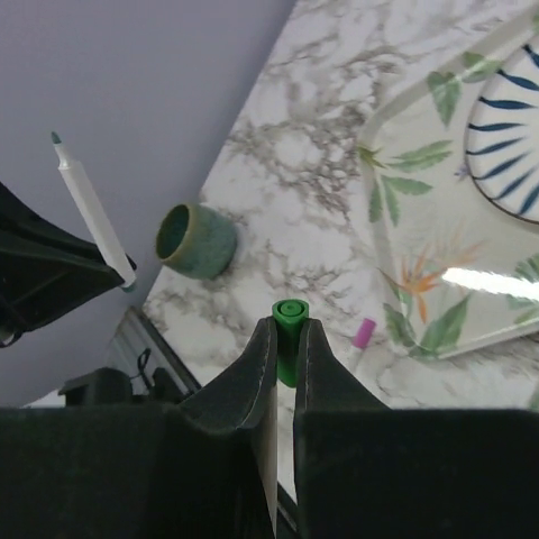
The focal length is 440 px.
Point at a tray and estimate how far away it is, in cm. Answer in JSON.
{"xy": [474, 275], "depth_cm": 38.6}
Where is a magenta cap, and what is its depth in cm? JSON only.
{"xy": [362, 337], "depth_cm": 44.3}
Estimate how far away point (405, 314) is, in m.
0.422
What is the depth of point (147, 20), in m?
0.671
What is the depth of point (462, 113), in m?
0.449
